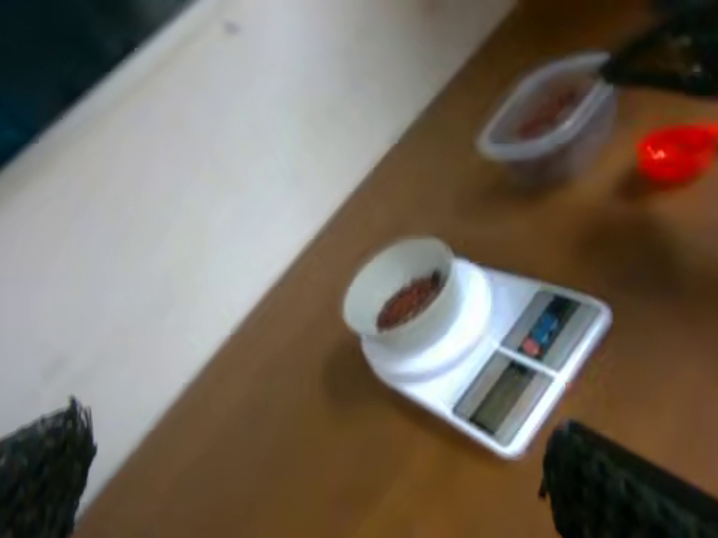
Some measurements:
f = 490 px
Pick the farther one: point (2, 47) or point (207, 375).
Point (207, 375) is more distant.
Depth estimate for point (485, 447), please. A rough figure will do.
It's 40 centimeters away.
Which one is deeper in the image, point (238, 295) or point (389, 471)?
Farther: point (238, 295)
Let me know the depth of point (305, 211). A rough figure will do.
83 centimeters.
